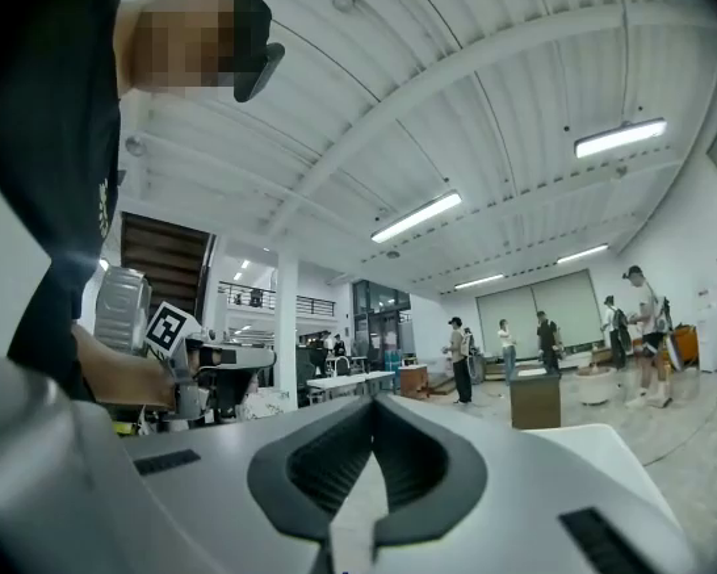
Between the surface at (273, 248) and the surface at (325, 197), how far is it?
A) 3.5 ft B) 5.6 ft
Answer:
A)
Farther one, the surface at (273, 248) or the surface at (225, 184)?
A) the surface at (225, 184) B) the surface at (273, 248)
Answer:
B)
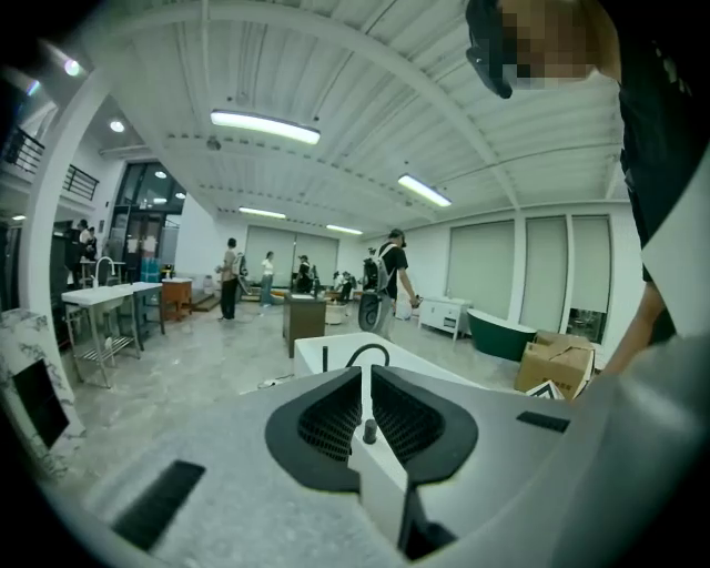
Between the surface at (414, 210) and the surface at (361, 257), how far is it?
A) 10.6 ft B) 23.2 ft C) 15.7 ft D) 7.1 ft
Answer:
A)
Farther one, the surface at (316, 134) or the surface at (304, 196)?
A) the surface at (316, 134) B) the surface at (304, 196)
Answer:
B)
